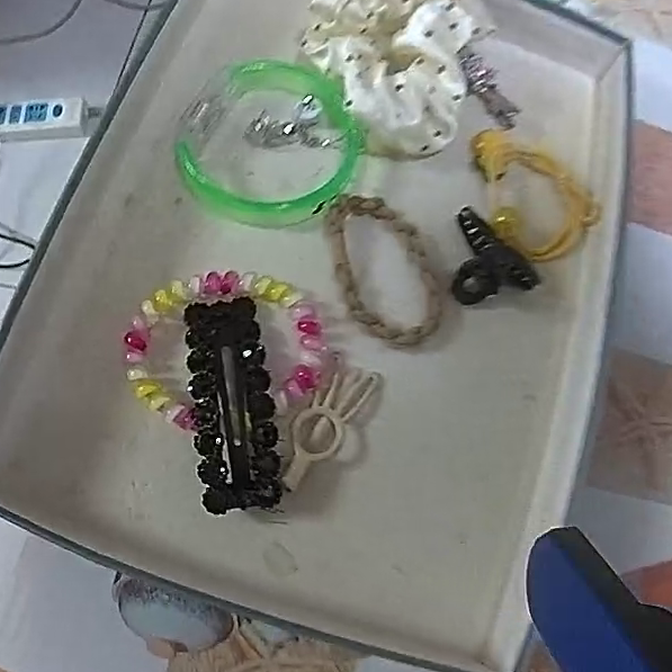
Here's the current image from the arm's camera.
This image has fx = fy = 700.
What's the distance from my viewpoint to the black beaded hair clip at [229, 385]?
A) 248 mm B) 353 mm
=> A)
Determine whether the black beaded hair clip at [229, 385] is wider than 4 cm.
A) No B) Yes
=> A)
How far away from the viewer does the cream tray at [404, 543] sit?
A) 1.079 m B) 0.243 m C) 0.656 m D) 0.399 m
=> B)
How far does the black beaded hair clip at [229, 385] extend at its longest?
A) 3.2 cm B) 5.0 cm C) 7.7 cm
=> C)
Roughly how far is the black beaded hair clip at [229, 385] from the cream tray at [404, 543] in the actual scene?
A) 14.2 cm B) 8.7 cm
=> B)
